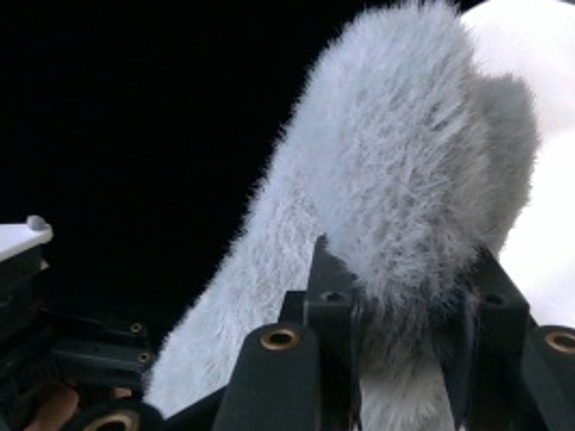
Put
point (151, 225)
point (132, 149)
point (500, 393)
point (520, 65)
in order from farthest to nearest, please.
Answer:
1. point (151, 225)
2. point (132, 149)
3. point (520, 65)
4. point (500, 393)

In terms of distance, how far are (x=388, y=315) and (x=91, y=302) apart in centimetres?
102.7

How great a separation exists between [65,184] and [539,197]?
798mm

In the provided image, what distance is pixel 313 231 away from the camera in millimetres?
106

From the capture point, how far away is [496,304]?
71 millimetres

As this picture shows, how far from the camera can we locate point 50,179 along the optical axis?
33.09 inches

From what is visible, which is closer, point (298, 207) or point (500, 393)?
point (500, 393)

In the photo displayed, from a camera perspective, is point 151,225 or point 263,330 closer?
point 263,330

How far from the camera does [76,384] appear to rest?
26.0 centimetres

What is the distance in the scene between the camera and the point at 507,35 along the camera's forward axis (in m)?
0.20

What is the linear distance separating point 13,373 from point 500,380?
23.3 cm

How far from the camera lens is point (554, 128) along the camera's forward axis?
0.23 m

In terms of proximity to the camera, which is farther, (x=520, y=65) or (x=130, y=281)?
(x=130, y=281)

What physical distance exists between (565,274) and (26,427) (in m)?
0.28

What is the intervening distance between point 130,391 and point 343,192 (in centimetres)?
20.2

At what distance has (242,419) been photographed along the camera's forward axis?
5.5cm

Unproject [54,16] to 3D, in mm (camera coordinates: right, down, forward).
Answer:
(-324, -281, 715)

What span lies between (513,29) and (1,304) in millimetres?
259

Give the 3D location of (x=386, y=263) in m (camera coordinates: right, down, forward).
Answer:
(0.018, 0.009, 0.084)

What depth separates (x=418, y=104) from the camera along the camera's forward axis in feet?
0.28

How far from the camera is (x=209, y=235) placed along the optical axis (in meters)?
0.98

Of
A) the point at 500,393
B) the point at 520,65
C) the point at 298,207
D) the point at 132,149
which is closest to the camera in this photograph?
the point at 500,393

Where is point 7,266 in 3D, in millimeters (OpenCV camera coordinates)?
(-127, 24, 231)
